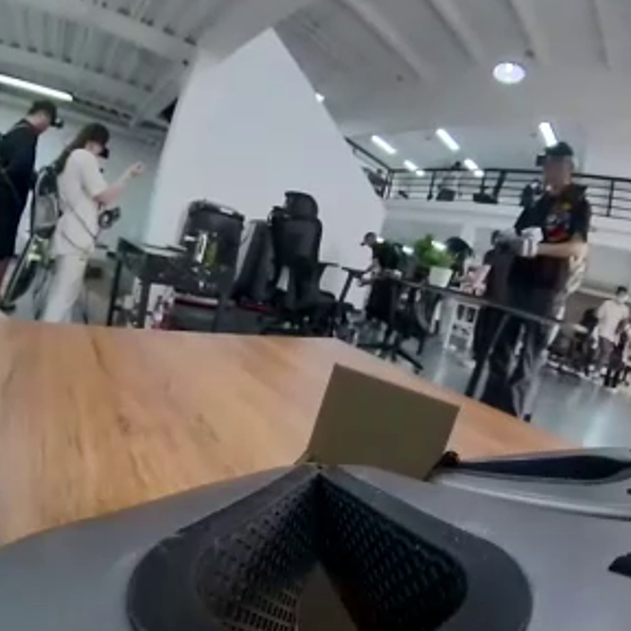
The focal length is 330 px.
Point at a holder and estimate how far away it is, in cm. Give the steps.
Position in the image: (377, 417)
Endpoints: (319, 413), (443, 448)
Size in pixels = √((443 − 319)² + (448 − 413)²) = 129 px
Real size ≈ 7.7 cm
Depth = focal length × real size / size in pixels = 330 × 7.7 / 129 = 19.7 cm
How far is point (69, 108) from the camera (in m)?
3.733
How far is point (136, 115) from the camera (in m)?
3.964
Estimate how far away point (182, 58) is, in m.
2.635
